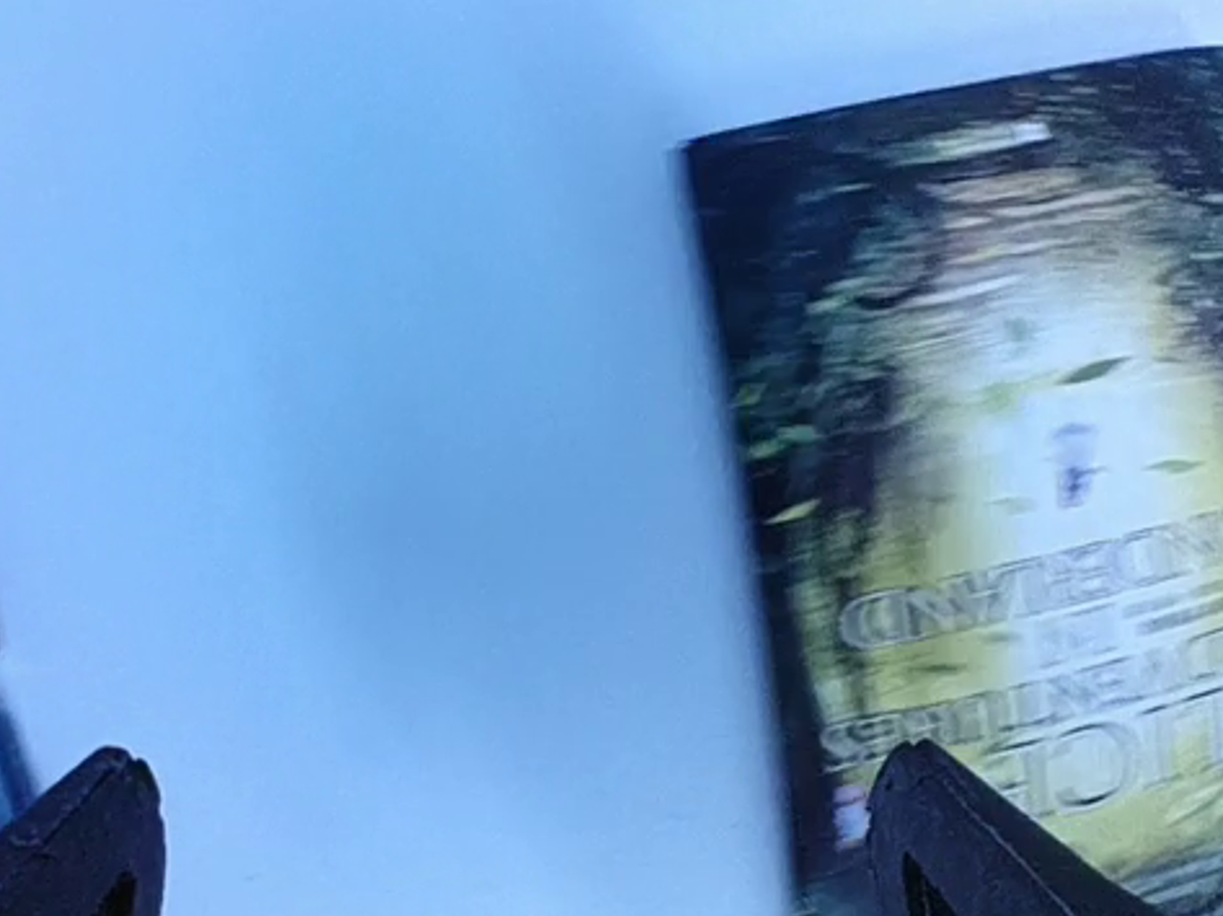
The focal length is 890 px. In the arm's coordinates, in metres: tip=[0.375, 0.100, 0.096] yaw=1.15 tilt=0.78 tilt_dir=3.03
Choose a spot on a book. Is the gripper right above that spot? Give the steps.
Book: at (1051, 430)
Where the gripper would land: (666, 699)
Error right in the picture: about 0.087 m
Error up in the picture: about 0.051 m
Picture right, in the arm's axes = (cos(yaw), sin(yaw)) = (cos(1.15), sin(1.15)) = (0.408, 0.913)
Picture up, in the arm's axes = (-sin(yaw), cos(yaw)) = (-0.913, 0.408)
Move = error right * picture right + error up * picture up = 0.087 * (0.408, 0.913) + 0.051 * (-0.913, 0.408) = (-0.011, 0.100) m
Goal = tip + move = (0.375, 0.100) + (-0.011, 0.100) = (0.364, 0.200) m
Length of the move = sqrt((-0.011)^2 + 0.100^2) = 0.101 m
Lined up (within 0.02 m)? 0.101 >= 0.02, so no
